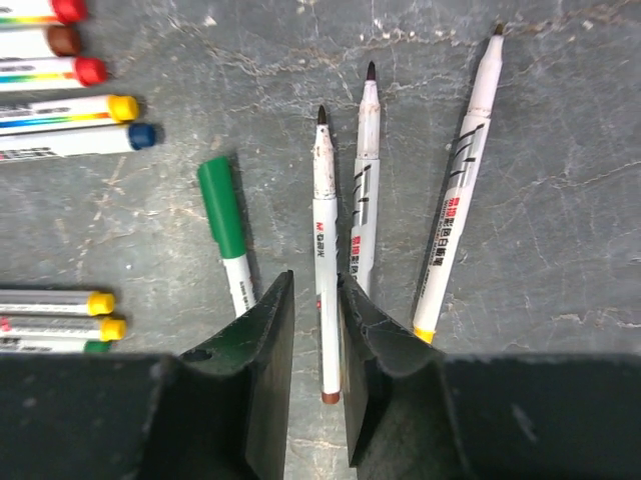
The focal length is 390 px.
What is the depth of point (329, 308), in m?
0.172
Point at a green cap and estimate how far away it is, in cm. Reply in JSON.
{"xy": [214, 174], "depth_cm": 15.4}
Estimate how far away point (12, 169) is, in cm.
16.4
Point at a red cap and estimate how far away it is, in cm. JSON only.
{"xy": [90, 70], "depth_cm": 14.4}
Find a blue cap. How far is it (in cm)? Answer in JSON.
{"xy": [141, 134], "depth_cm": 15.1}
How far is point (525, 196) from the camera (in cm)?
16.7
